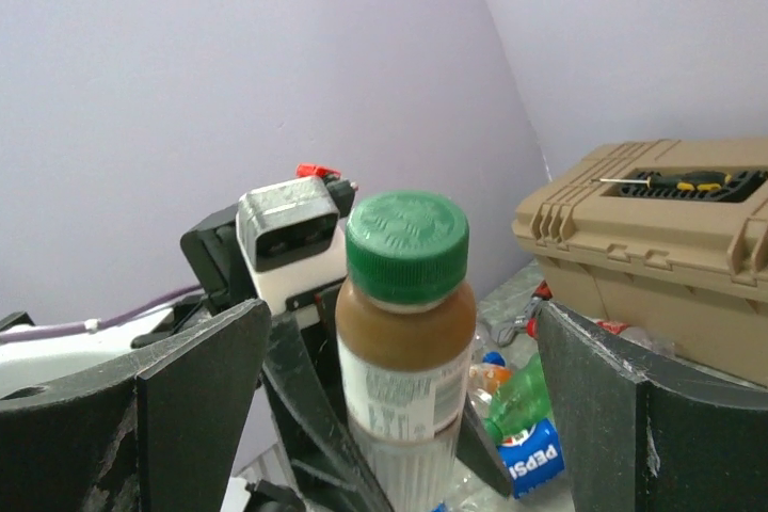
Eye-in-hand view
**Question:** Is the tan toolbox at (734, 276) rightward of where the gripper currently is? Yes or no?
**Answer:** yes

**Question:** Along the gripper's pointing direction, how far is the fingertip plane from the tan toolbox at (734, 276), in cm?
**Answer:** ~16.9 cm

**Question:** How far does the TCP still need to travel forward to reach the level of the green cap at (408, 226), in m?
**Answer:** ~0.019 m

